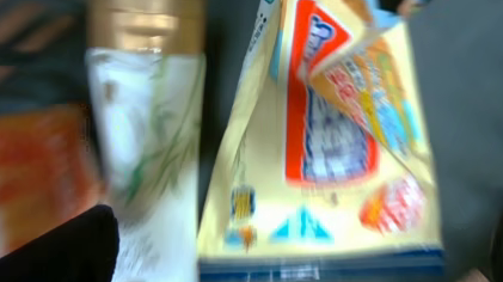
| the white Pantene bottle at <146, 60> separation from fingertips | 3.8in. |
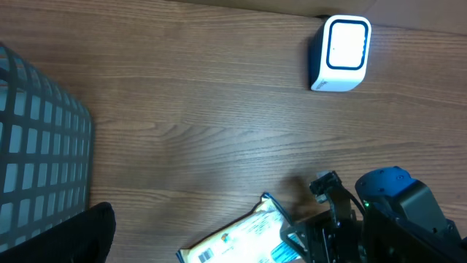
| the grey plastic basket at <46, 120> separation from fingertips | 11.0in. |
